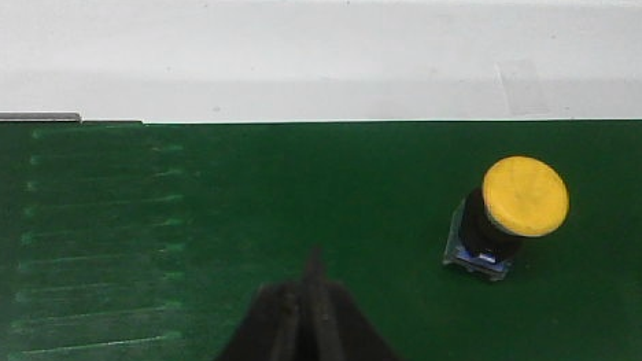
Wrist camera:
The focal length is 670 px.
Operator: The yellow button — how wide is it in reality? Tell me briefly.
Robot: The yellow button has a width of 37mm.
